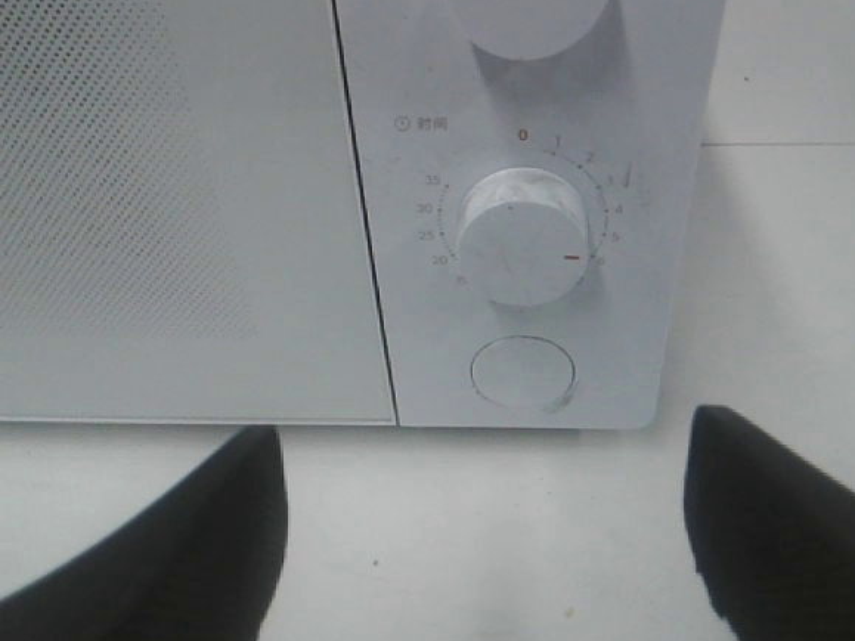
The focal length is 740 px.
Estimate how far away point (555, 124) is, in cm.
19.6
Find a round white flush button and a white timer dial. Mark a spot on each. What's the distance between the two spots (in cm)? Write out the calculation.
Round white flush button: at (520, 371), depth ≈ 25.1 cm
White timer dial: at (517, 237), depth ≈ 19.8 cm
Difference in the image plane ≈ 4.3 cm
Depth difference = 25.1 − 19.8 = 5.3 cm
Distance = √(difference in the image plane² + depth difference²) = √(4.3² + 5.3²) = 6.8 cm
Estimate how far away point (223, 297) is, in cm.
24.1
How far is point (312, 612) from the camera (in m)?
0.23
